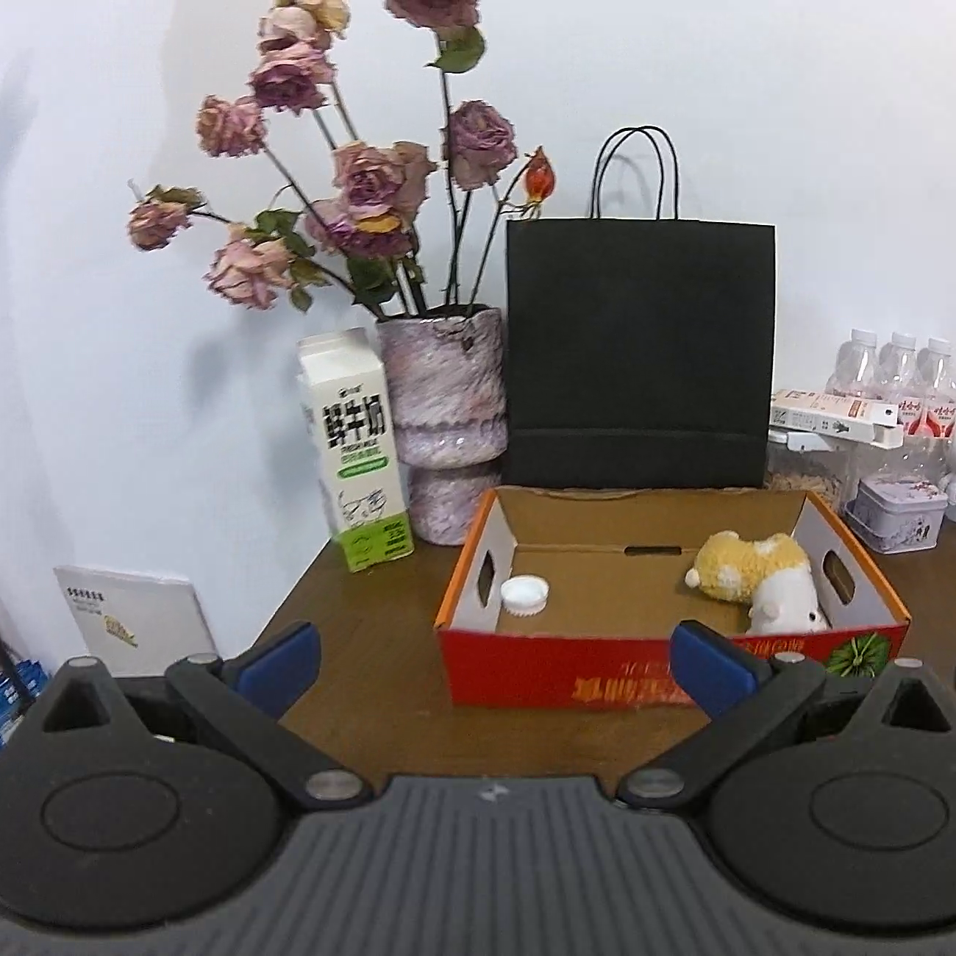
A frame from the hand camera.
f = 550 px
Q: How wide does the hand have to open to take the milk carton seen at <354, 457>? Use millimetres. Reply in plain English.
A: The estimated width of the milk carton seen at <354, 457> is 75 mm.
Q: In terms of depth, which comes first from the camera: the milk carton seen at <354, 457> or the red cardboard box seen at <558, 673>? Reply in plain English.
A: From the camera's viewpoint, the closer of the milk carton seen at <354, 457> and the red cardboard box seen at <558, 673> is the red cardboard box.
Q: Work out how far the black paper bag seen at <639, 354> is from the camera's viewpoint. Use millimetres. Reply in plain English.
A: The camera sees the black paper bag seen at <639, 354> at a depth of 485 mm.
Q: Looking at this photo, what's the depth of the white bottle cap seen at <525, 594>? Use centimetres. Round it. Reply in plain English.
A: The z-distance from the camera to the white bottle cap seen at <525, 594> is 47 cm.
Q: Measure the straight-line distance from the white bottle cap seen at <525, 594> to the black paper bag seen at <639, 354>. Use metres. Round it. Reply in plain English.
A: The real-world distance between the white bottle cap seen at <525, 594> and the black paper bag seen at <639, 354> is approximately 0.24 m.
